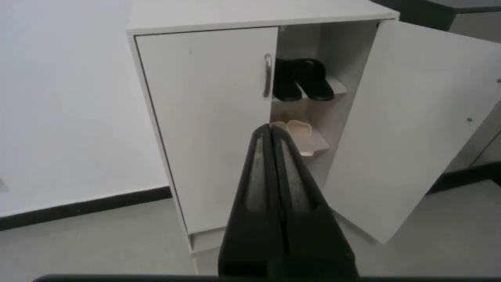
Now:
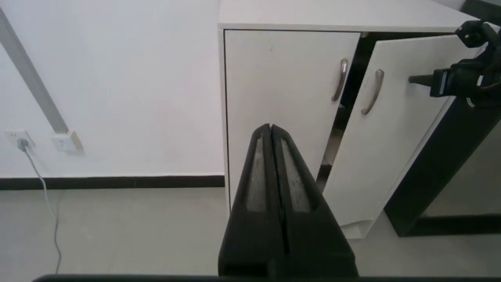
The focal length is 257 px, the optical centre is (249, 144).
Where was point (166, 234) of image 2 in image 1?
[120, 259]
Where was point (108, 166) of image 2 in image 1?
[41, 197]
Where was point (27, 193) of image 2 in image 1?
out of view
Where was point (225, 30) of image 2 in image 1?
[135, 36]
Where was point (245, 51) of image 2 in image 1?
[162, 55]
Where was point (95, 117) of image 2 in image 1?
[12, 144]
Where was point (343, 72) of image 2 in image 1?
[268, 67]
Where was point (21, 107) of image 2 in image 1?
out of view
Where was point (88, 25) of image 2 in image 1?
out of view
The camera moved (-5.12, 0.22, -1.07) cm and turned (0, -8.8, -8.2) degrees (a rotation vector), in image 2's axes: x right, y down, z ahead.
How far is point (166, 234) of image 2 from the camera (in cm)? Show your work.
Match in image 1: (120, 259)
Lens distortion: small
With the camera's turn undone = (120, 259) rotated by (0, 8.8, 8.2) degrees = (152, 236)
Disparity in x = 152 − 166 = -14 px
Pixels from centre = 152 − 249 = -97 px
Depth = (focal length × move right − pixels from centre × move ahead) / disparity = (257 × (-5.12) − (-97) × (-1.07)) / (-14) = (-1315.84 − 103.79) / (-14) = -1419.63 / (-14) = 101.4 cm
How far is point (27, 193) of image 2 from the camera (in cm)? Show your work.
Match in image 1: out of view, so can't triangulate
Estimated depth ≈ 111.9 cm
